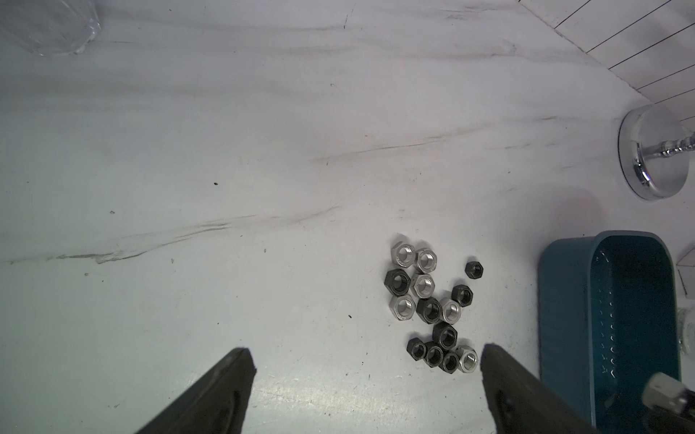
### In the photo, do the fingertips sit to the right or to the left of the shiny hexagonal nut near (401, 305)? Return JSON.
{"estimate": "left"}

### Say the gripper slides left. Does it end up farther from the black nut near (396, 281)? Return JSON.
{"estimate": true}

### Would going 8cm forward leave the gripper's fingertips short of the black nut near (396, 281)? Return JSON.
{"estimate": true}

